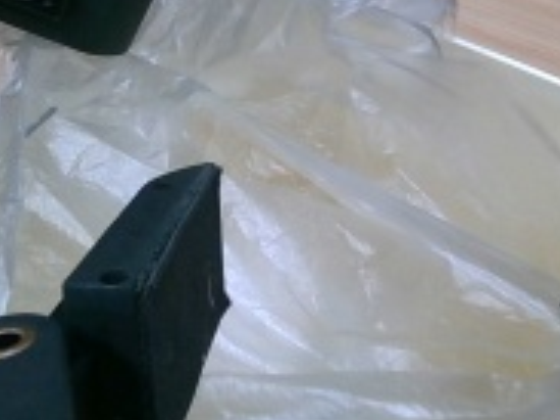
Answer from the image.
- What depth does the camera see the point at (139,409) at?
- 7.1 centimeters.
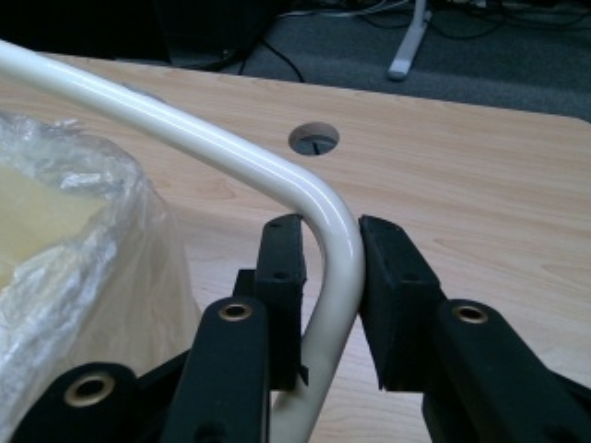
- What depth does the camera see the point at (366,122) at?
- 40.3 centimeters.
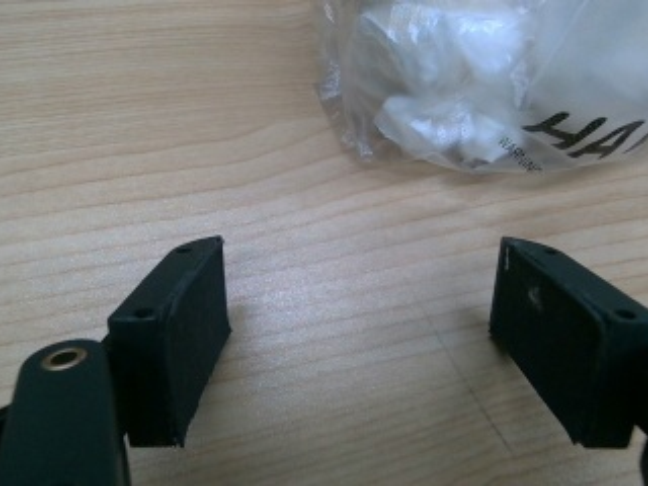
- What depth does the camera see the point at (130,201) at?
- 12.4 centimeters.
